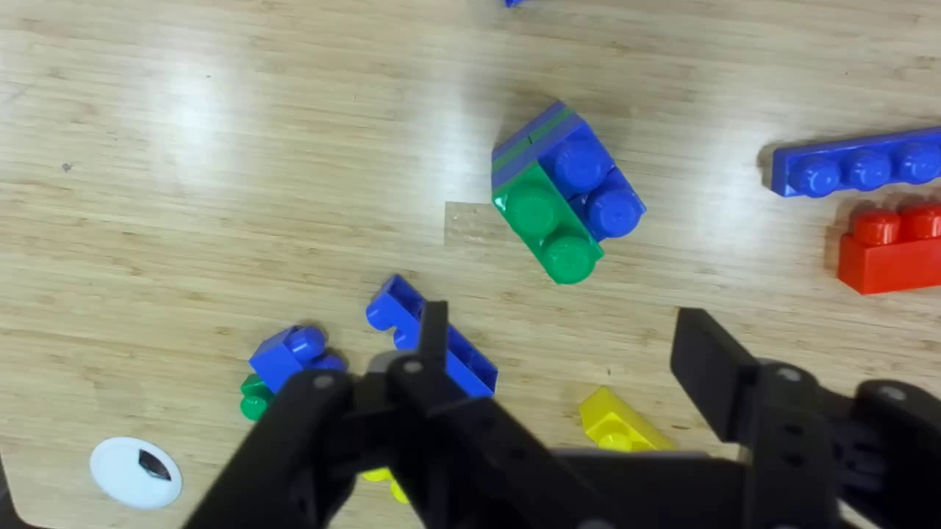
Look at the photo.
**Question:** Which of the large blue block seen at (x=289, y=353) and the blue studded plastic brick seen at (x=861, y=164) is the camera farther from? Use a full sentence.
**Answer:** Measured from the camera, the farther of the large blue block seen at (x=289, y=353) and the blue studded plastic brick seen at (x=861, y=164) is the large blue block.

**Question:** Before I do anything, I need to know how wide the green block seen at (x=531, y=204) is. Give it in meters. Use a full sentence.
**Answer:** The width of the green block seen at (x=531, y=204) is 0.030 meters.

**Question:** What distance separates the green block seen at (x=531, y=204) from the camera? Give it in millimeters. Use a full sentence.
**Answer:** The green block seen at (x=531, y=204) sits 275 millimeters from the camera.

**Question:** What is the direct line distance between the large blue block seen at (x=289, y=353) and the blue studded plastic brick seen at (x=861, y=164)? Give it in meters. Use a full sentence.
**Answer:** The large blue block seen at (x=289, y=353) and the blue studded plastic brick seen at (x=861, y=164) sit about 0.445 meters from each other.

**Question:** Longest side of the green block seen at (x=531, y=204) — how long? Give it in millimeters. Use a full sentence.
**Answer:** End to end, the green block seen at (x=531, y=204) spans about 64 millimeters.

